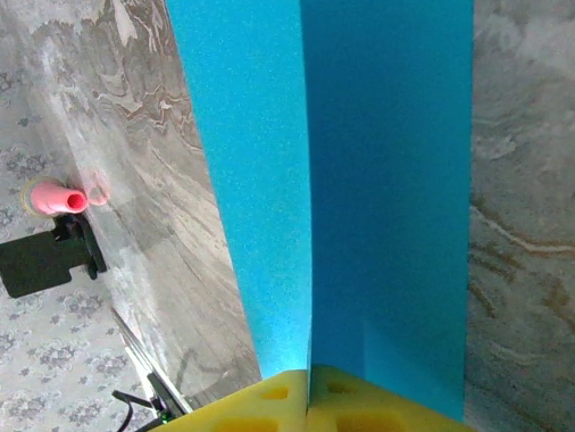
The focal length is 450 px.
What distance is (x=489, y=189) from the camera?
0.215 ft

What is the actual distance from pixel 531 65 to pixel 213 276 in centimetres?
16.4

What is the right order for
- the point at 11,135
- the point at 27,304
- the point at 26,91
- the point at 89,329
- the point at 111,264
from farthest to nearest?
the point at 89,329 → the point at 27,304 → the point at 11,135 → the point at 26,91 → the point at 111,264

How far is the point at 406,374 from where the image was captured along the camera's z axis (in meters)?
0.093

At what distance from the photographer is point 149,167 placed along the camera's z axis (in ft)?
0.712

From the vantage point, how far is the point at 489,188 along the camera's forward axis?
0.065m

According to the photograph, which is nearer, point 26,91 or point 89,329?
point 26,91

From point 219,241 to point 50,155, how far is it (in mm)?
519

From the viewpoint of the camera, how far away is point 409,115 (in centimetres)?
7.1

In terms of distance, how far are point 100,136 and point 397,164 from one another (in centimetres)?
25.5

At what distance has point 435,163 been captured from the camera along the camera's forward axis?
0.071 m

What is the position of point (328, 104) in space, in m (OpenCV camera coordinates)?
(0.008, -0.021, 0.083)

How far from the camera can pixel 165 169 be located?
19.7 cm

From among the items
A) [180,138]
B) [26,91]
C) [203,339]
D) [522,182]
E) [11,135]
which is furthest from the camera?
[11,135]

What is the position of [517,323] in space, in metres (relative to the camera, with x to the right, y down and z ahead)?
(0.037, 0.017, 0.070)

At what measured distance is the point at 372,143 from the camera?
0.078 m

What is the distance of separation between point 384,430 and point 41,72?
0.430m

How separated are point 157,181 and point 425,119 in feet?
0.549

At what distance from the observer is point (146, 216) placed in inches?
10.37

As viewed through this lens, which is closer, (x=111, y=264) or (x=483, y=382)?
(x=483, y=382)

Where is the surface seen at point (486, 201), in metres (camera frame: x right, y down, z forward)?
(0.030, -0.002, 0.067)

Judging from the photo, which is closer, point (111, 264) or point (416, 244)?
point (416, 244)

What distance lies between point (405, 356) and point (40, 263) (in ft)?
1.711
